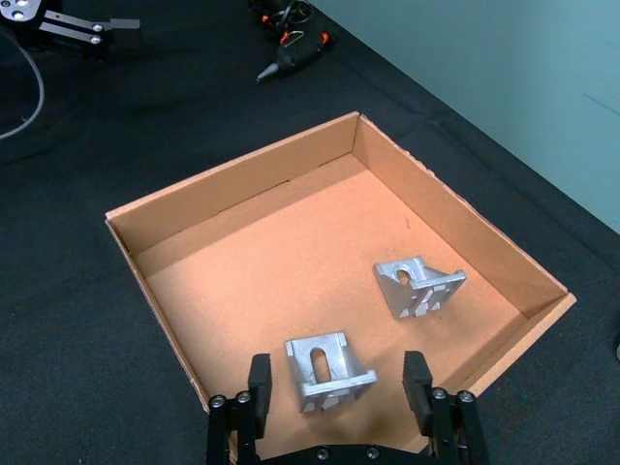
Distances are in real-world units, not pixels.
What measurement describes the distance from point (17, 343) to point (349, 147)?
26.7cm

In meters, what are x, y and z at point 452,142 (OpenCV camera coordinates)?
(0.135, -0.085, 0.356)

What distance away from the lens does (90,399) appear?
0.20 meters

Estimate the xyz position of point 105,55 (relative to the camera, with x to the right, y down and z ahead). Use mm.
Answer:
(-138, -121, 256)

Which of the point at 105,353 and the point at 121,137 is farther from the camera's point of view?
the point at 121,137

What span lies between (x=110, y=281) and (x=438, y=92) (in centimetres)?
69.4

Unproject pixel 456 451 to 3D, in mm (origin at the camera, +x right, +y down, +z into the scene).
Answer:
(45, 67, 116)

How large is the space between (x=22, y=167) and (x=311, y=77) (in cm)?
27.5

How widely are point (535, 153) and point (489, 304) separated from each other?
1.570 feet

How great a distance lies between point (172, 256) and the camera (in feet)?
0.85

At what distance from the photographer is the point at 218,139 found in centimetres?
33.4

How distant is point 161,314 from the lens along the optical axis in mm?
214

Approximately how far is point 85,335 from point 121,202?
0.10 meters

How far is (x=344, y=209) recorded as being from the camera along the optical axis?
0.29 m

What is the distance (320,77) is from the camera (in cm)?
40.5

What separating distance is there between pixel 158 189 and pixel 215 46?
216 millimetres

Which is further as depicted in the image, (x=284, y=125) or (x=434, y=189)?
(x=284, y=125)

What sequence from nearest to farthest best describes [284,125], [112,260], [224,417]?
[224,417] < [112,260] < [284,125]

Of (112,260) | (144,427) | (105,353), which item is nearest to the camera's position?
(144,427)

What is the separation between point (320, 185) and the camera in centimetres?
30.8

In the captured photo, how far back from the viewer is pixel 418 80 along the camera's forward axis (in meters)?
0.77

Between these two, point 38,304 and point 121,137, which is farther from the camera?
point 121,137

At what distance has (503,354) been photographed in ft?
0.66
